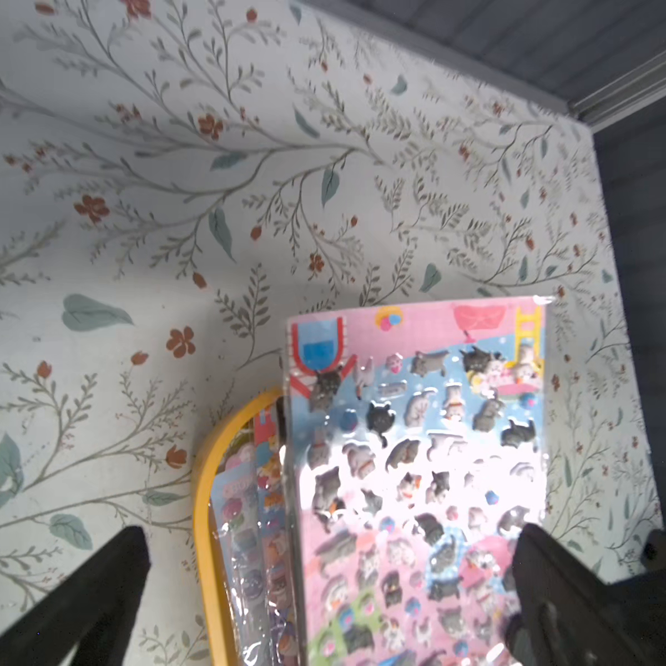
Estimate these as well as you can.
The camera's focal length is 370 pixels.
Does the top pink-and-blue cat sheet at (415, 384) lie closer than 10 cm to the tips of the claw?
Yep
